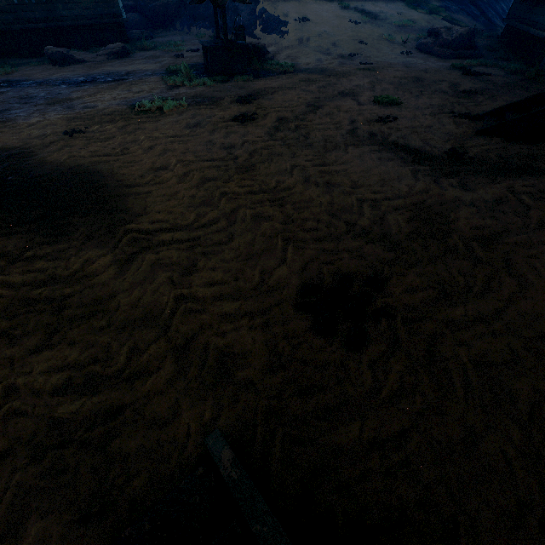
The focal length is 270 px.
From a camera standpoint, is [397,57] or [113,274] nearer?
[113,274]

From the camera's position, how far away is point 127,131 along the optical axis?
5.71m

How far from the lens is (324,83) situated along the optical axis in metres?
8.62

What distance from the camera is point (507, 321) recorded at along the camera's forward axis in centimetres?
225

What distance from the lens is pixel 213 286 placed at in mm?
2789

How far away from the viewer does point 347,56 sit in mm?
12398

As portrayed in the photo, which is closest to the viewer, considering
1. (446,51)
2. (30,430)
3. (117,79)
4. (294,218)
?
(30,430)

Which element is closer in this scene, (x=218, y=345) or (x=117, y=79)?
(x=218, y=345)

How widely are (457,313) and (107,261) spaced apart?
3.50 m

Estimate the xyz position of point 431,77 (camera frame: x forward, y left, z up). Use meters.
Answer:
(9.33, -5.44, 6.69)

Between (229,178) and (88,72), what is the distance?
32.6 feet

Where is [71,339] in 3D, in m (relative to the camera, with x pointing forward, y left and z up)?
(2.36, 1.74, -0.58)

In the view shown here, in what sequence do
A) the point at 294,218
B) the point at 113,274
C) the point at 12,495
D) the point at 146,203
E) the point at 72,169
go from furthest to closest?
1. the point at 72,169
2. the point at 146,203
3. the point at 294,218
4. the point at 113,274
5. the point at 12,495

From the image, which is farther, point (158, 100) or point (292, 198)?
point (158, 100)

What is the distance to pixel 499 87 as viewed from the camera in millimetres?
8219

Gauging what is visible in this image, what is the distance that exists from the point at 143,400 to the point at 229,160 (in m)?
4.05

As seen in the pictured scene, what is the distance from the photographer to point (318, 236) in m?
3.35

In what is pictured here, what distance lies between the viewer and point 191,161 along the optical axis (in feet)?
15.7

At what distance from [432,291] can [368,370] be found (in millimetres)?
1053

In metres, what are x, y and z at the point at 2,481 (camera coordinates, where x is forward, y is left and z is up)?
(1.69, 1.68, -1.30)

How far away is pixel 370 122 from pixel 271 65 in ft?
22.4

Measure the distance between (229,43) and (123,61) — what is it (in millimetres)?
5048

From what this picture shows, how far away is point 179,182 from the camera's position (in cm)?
428
